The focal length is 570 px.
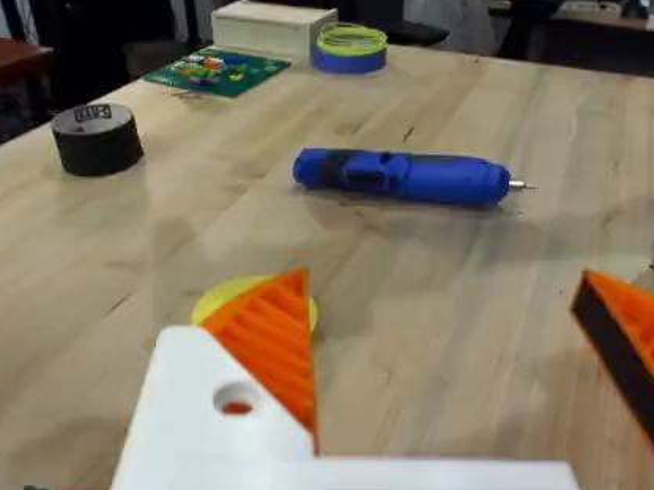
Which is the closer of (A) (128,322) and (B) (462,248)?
(A) (128,322)

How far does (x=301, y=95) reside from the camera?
805 mm

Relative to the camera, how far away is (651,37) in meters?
1.741

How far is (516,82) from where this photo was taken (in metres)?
0.847

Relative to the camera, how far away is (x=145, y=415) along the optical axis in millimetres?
126

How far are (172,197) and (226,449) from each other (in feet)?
1.576

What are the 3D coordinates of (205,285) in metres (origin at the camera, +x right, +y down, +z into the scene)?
(-0.097, 0.033, 0.457)

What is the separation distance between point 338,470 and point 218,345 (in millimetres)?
57

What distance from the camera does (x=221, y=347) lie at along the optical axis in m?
0.149

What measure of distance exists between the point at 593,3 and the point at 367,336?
180.6 cm

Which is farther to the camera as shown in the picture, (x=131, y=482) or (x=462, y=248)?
(x=462, y=248)

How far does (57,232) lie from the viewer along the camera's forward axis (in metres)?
0.520

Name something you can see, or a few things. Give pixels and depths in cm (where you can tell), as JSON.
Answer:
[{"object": "table", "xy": [125, 238], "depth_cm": 51.1}, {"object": "yellow disc", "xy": [221, 293]}]

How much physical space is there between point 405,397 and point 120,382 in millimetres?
187

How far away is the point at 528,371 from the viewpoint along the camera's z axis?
15.19 inches

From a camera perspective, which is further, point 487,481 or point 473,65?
point 473,65

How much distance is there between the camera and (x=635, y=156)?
650 millimetres

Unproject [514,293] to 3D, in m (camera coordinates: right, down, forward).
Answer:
(0.146, 0.038, 0.453)
